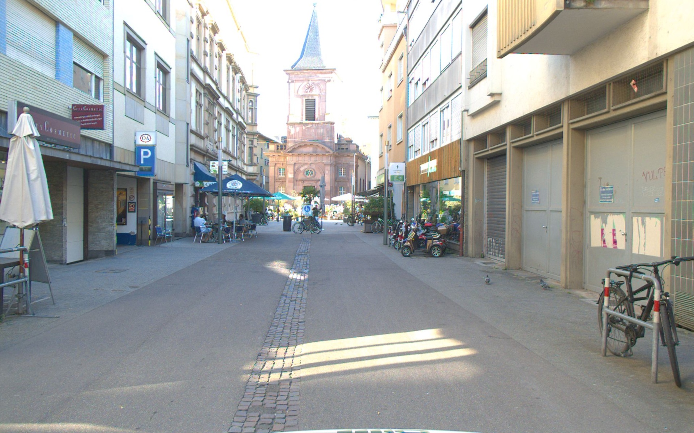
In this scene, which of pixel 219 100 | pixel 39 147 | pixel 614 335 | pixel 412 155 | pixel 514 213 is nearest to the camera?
pixel 614 335

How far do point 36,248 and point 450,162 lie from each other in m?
15.0

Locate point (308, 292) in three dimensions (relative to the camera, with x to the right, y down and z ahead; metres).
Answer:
(-0.90, 1.53, 11.70)

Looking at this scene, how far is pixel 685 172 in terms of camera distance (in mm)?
8037

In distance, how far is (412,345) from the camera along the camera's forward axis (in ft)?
22.7

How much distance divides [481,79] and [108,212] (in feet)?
39.3

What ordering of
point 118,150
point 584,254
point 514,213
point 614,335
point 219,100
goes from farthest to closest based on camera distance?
1. point 219,100
2. point 118,150
3. point 514,213
4. point 584,254
5. point 614,335

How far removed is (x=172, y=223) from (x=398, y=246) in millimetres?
10697

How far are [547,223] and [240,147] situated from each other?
40655 millimetres

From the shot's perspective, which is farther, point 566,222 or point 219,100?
point 219,100

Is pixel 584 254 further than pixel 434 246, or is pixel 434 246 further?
pixel 434 246

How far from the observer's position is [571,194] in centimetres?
1181

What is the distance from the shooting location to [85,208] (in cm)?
1796

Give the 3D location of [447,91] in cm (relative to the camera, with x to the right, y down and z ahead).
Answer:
(357, -435, 2189)

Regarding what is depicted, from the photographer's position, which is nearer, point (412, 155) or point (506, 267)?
point (506, 267)

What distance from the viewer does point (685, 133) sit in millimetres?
8044

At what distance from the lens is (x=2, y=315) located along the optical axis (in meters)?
7.66

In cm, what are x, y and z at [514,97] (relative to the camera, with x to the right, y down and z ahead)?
(408, -276, 1467)

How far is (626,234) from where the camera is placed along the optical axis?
34.1 ft

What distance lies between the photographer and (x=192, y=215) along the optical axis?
99.4 ft

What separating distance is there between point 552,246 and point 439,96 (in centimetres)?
1118

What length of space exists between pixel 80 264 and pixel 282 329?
10519 millimetres

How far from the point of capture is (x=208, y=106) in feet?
114
